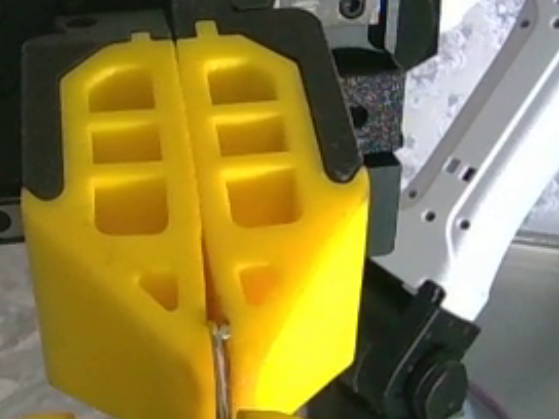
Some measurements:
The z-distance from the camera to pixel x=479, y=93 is 459 millimeters.
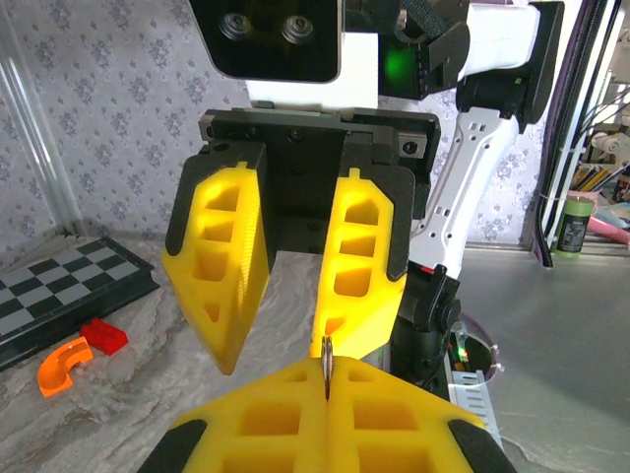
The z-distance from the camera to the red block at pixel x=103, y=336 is 539 millimeters.
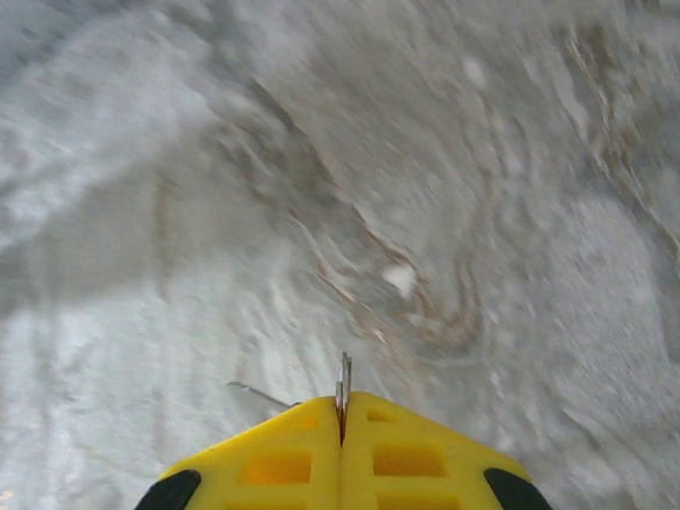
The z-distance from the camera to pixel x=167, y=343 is 302 millimeters.
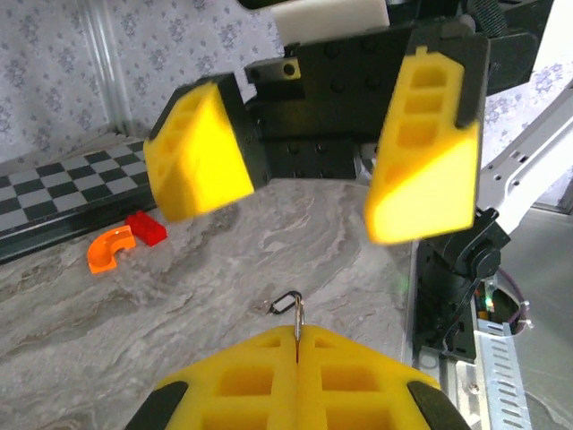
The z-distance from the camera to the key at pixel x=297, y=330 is 86 millimeters.
